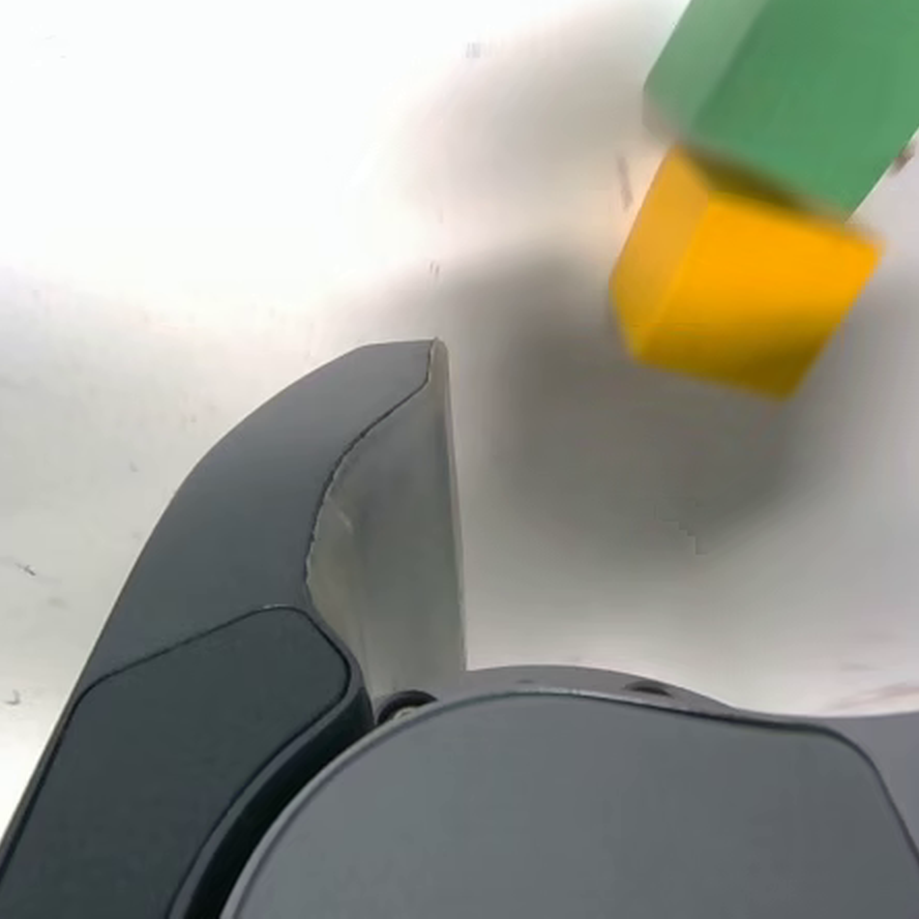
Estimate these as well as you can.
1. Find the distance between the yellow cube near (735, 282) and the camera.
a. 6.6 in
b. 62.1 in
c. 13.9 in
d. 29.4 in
a. 6.6 in
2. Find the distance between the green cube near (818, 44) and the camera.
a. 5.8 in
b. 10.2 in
a. 5.8 in
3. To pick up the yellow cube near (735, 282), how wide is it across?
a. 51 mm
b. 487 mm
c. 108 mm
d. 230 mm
a. 51 mm
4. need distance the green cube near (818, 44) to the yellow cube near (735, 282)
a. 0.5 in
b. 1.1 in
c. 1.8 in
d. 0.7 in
c. 1.8 in
